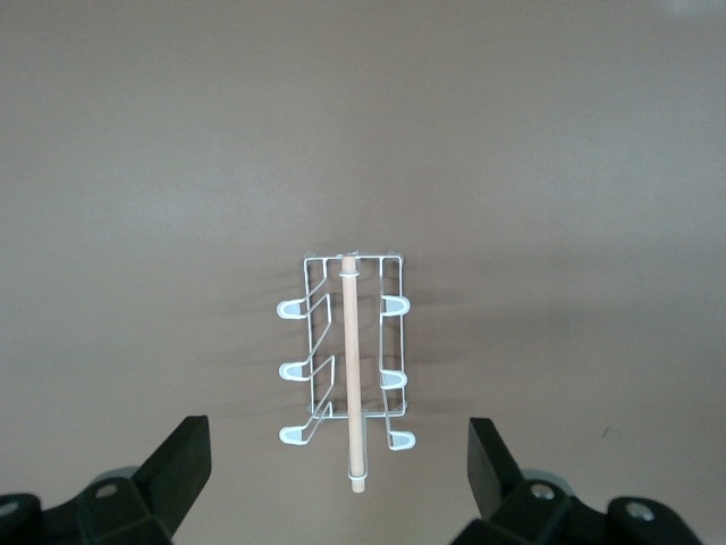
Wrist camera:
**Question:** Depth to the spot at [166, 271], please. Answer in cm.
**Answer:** 60.7

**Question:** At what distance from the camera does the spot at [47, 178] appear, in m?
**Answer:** 0.591

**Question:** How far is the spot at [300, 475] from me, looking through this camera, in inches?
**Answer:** 25.4

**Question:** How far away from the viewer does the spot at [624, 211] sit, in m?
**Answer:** 0.596

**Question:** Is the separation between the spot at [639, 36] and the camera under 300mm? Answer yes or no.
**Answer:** No.

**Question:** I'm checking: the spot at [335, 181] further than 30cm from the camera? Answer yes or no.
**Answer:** Yes.

